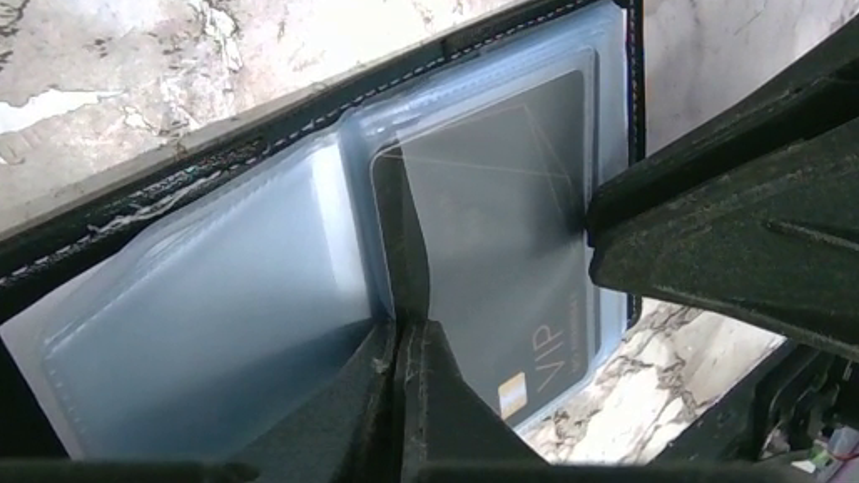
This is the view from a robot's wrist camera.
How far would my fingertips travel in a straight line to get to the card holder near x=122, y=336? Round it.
The fingertips are 6 centimetres from the card holder.
